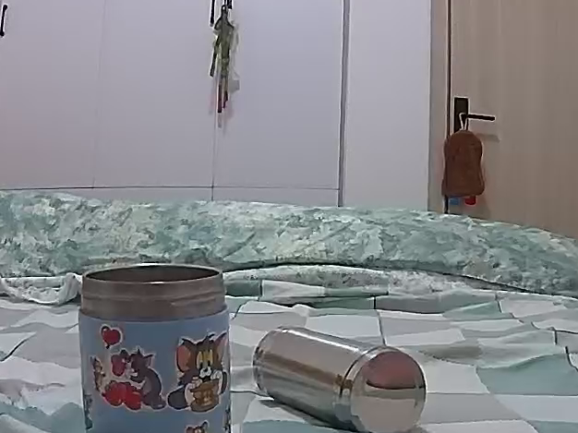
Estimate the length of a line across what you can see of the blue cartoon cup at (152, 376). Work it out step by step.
Physical size ≈ 7.9 cm
Opposite edges: (82, 377), (229, 375)
Size in pixels = √((229 − 82)² + (377 − 375)²) = 147 px
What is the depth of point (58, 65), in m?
2.247
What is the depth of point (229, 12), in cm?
227.0
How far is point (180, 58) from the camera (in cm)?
227.8
